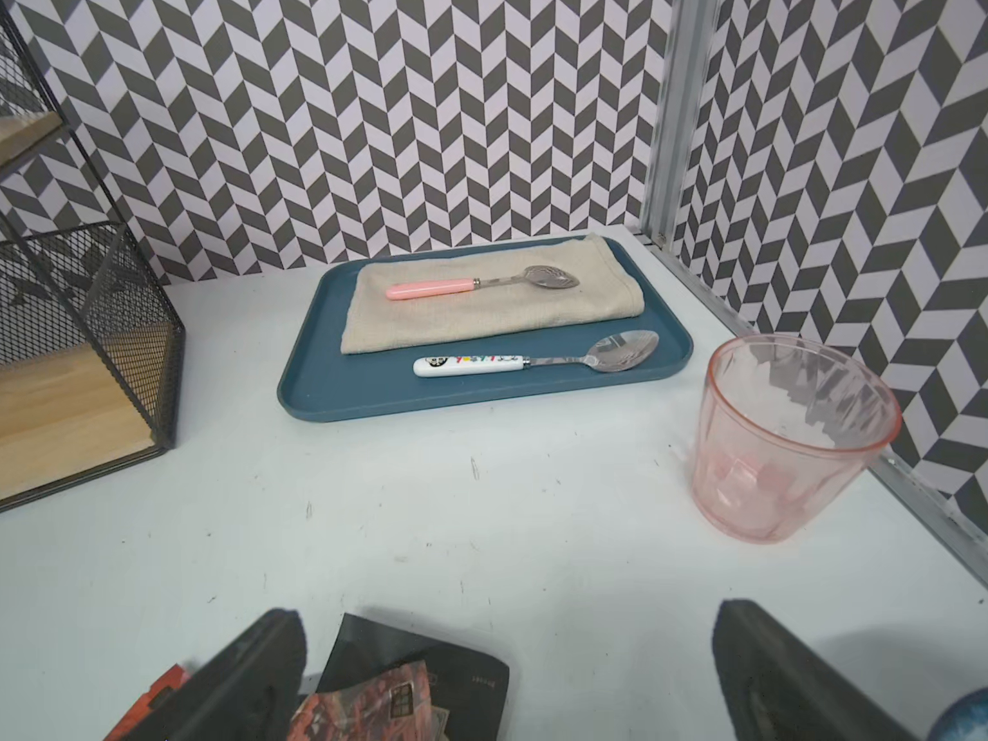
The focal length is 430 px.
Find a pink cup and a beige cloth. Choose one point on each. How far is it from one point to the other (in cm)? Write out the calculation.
Pink cup: pixel (794, 458), depth ≈ 17.3 cm
Beige cloth: pixel (387, 324), depth ≈ 36.4 cm
Difference across the image ≈ 21.1 cm
Depth difference = 36.4 - 17.3 = 19.1 cm
Total distance = sqrt(difference across the image^2 + depth difference^2) = sqrt(21.1^2 + 19.1^2) = 28.5 cm
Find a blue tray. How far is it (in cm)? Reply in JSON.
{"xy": [331, 385], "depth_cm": 32.3}
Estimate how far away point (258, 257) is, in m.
0.509
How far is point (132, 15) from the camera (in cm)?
37.7
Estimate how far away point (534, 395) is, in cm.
30.8
